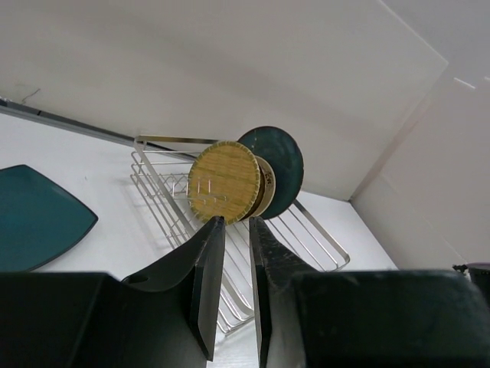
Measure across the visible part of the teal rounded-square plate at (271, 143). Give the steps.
Actual size ≈ 18.8 cm
Edges: (263, 126), (288, 207)
Size in pixels = √((288 − 263)² + (207 − 126)²) = 85 px
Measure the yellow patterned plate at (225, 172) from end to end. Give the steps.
Actual size ≈ 15.5 cm
Edges: (224, 141), (224, 216)
Size in pixels = 216 − 141 = 75 px
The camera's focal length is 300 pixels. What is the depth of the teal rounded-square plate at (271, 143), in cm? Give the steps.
Distance from the camera = focal length × actual size / size in pixels = 300 × 18.8 / 85 = 66.4 cm
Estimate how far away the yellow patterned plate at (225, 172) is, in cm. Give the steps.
Distance from the camera = focal length × actual size / size in pixels = 300 × 15.5 / 75 = 62.0 cm
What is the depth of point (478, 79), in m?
0.835
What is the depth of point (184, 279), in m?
0.072
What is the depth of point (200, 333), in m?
0.082
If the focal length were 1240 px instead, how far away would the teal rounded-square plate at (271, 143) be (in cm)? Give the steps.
Distance from the camera = focal length × actual size / size in pixels = 1240 × 18.8 / 85 = 274.3 cm
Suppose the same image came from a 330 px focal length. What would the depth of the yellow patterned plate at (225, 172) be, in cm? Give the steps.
Distance from the camera = focal length × actual size / size in pixels = 330 × 15.5 / 75 = 68.2 cm
